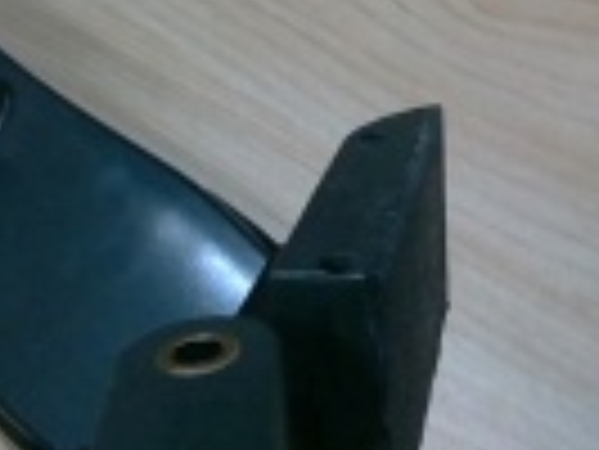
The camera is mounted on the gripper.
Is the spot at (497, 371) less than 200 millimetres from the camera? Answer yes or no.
yes

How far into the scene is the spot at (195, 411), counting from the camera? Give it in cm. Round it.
I'd estimate 7 centimetres.

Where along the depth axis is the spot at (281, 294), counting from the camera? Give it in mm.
Depth: 75 millimetres.

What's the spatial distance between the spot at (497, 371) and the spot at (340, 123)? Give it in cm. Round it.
Close to 7 centimetres.

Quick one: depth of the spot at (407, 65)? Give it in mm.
Around 212 millimetres.

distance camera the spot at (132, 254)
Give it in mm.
The depth is 182 millimetres.

